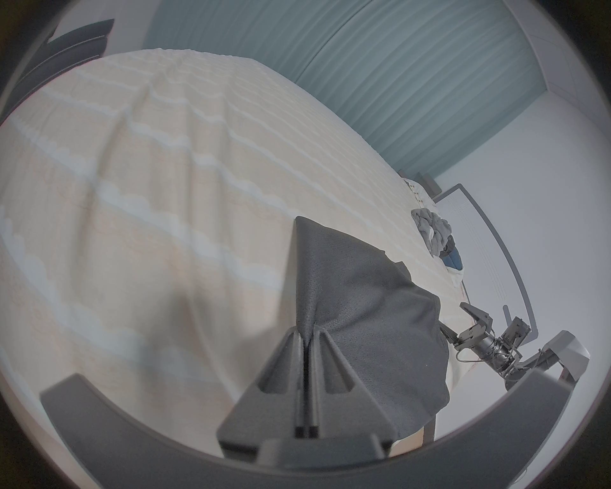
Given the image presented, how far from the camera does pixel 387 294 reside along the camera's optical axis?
181mm

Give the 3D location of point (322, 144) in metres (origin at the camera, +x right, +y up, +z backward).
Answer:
(0.040, 0.227, -0.338)

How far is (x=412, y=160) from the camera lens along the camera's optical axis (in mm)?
1413

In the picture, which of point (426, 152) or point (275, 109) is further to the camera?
point (426, 152)

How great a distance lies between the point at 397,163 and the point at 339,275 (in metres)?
1.836

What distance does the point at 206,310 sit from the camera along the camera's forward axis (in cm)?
8.0

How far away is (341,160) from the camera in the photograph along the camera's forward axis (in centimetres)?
36.3

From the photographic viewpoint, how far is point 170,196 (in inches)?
3.71

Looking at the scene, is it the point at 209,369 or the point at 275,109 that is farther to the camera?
the point at 275,109

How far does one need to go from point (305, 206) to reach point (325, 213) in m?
0.032

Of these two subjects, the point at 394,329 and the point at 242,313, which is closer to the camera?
the point at 242,313

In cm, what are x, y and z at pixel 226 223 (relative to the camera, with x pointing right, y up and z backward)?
(-5.8, 1.6, -11.5)

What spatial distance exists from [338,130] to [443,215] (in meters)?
1.358

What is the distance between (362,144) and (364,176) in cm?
54.0

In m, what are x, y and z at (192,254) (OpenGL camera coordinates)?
(-0.069, -0.006, -0.090)

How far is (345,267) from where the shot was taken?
0.147 meters

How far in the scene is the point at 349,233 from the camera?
0.216 meters

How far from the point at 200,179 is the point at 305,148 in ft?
0.705

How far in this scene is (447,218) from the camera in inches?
47.58

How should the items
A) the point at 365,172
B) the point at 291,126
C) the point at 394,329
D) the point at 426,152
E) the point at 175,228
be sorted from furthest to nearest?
the point at 426,152 → the point at 365,172 → the point at 291,126 → the point at 394,329 → the point at 175,228

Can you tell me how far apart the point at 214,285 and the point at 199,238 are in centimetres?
3.3

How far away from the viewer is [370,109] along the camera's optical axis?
3.599 feet

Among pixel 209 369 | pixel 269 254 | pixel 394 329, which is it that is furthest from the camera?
pixel 394 329
